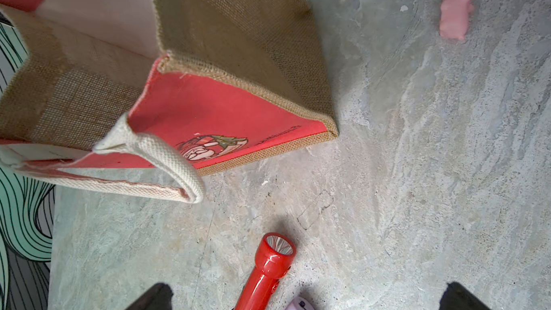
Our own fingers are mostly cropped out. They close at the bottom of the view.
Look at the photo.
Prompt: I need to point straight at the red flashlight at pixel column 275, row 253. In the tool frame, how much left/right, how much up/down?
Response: 3cm to the left, then 16cm down

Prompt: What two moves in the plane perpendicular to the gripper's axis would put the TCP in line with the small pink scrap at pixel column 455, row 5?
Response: 16cm to the right, then 8cm up

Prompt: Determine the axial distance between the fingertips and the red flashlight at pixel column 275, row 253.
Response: 17cm

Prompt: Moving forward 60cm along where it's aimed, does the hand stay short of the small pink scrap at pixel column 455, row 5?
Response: Nope

